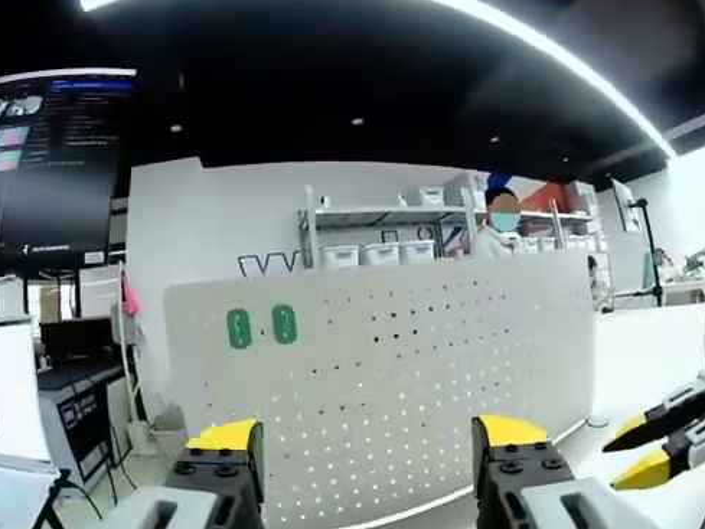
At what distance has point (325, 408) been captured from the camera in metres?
0.33

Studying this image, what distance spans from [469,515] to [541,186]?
4936 mm

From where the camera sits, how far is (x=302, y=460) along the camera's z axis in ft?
1.02

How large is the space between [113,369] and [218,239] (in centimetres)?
151.3

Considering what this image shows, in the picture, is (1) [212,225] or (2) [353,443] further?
(1) [212,225]

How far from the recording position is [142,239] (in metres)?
2.36

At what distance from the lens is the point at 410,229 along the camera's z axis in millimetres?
3245

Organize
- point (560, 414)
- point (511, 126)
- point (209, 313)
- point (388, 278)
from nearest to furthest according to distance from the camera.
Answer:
point (209, 313), point (388, 278), point (560, 414), point (511, 126)

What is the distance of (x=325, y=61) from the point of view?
1.93 metres

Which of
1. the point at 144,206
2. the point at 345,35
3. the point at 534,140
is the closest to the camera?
the point at 345,35

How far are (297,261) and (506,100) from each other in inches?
103.63

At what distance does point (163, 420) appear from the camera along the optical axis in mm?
1816

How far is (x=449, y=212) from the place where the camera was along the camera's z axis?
111.31 inches

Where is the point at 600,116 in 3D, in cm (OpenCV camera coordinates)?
(304.4, -190.9, 250.2)

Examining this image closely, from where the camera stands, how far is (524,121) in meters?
2.74

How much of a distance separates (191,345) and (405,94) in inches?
105.61

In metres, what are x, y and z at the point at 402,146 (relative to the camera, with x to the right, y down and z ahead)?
(0.530, -1.272, 3.072)

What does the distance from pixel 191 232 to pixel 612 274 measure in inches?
236.21

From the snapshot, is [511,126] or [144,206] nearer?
[144,206]

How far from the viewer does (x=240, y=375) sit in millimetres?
311

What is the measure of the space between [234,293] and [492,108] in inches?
123.85

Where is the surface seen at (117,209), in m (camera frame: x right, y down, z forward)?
(-2.741, -0.667, 2.734)
